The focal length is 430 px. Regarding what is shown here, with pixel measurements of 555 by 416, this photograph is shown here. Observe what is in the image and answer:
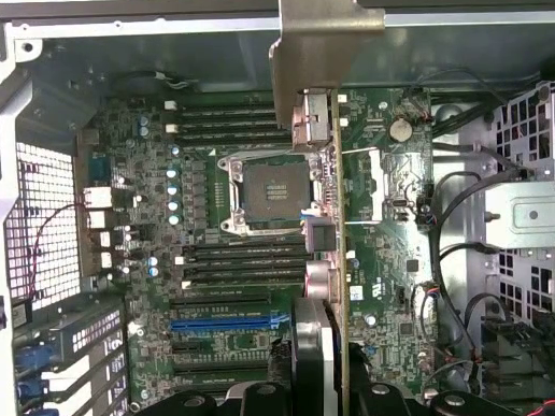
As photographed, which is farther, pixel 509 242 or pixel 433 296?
pixel 433 296

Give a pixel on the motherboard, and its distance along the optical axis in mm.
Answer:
(385, 237), 380 mm

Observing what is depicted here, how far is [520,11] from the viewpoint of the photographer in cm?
23.4

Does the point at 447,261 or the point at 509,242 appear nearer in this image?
the point at 509,242

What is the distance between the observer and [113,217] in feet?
1.234

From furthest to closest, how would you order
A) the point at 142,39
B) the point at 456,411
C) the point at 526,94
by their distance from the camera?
the point at 526,94 → the point at 142,39 → the point at 456,411

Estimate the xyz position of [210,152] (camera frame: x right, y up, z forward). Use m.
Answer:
(-0.059, 0.050, 0.384)

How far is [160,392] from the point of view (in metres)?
0.384

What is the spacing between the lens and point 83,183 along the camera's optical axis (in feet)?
1.184

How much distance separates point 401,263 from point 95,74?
0.967 feet

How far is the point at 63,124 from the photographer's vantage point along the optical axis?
312mm

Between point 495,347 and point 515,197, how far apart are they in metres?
0.117

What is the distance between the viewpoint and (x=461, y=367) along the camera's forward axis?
36.4 centimetres

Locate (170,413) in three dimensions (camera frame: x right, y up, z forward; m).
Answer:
(-0.024, -0.046, 0.094)

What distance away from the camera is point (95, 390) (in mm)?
321

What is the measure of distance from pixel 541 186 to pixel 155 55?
28.5 cm

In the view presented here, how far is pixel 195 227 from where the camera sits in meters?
0.381

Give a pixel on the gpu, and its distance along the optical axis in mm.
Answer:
[327,321], 126 mm

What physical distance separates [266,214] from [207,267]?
71 mm

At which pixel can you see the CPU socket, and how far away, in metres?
(268, 188), 0.381 metres
